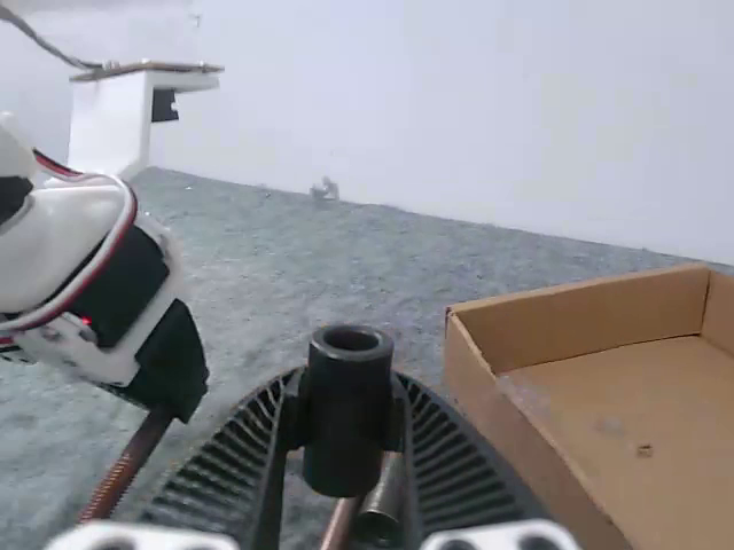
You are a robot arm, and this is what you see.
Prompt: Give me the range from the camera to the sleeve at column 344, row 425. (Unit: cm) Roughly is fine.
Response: About 11 centimetres

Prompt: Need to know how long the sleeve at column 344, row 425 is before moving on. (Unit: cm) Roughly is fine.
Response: About 4 centimetres

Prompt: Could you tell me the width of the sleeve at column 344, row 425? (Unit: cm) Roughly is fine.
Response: About 2 centimetres

